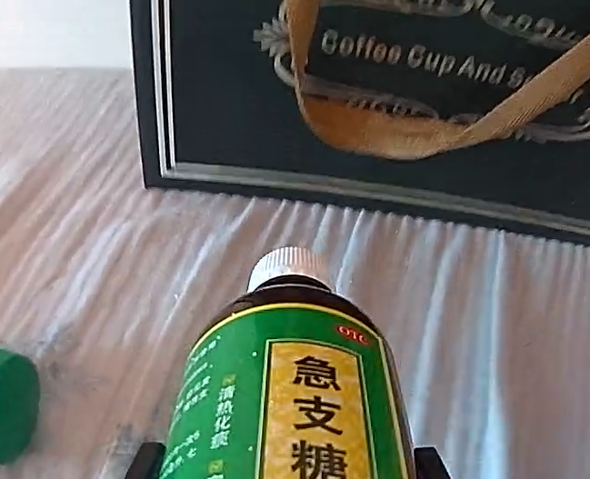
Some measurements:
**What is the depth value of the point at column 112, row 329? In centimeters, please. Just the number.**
22.2

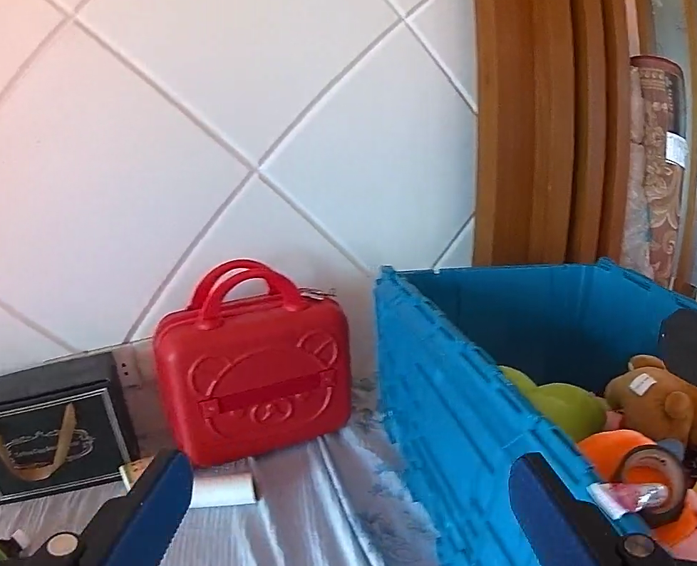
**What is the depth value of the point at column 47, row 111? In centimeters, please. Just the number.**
50.4

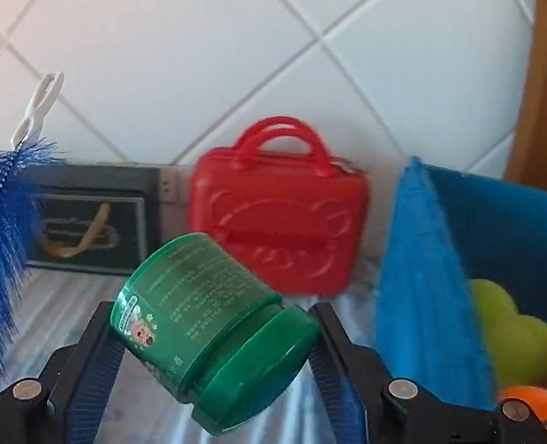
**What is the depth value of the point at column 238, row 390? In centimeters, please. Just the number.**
7.9

